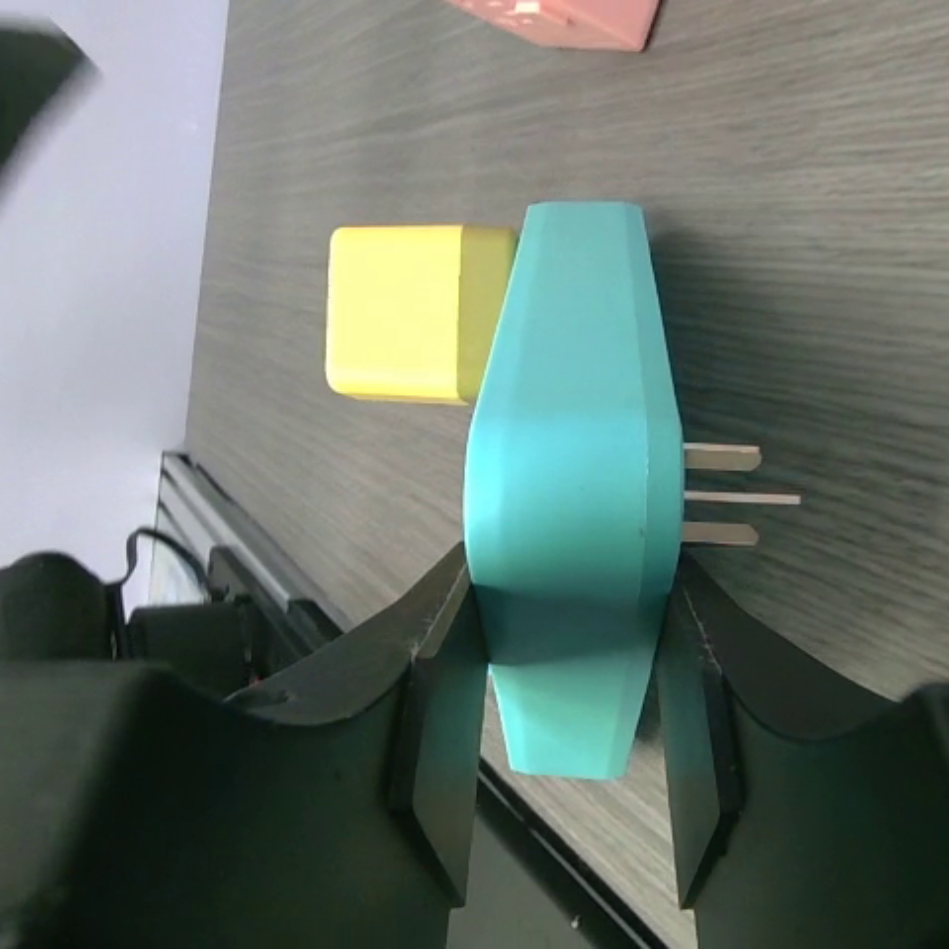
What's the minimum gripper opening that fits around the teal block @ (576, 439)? It's about 3.1 centimeters across.
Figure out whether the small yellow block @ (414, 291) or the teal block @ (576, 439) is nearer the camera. That would be the teal block.
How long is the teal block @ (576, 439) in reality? Estimated 13.2 centimeters.
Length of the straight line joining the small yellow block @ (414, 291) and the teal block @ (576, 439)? They're about 8.6 centimeters apart.
